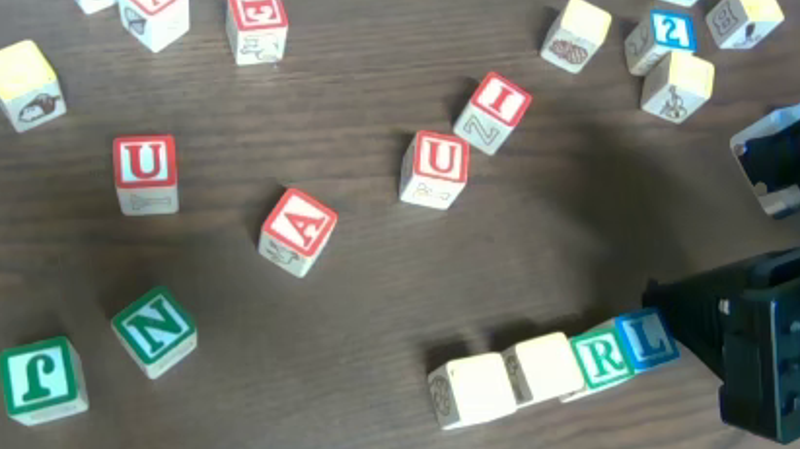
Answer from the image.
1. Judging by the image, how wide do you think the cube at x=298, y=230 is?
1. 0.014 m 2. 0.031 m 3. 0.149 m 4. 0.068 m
2.
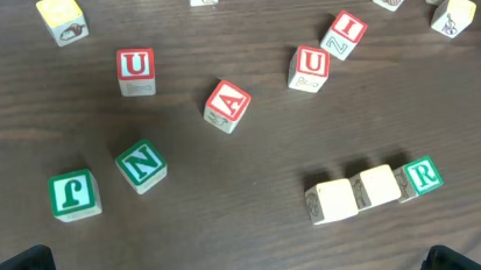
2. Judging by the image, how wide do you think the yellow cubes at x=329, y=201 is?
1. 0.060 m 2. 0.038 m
2.
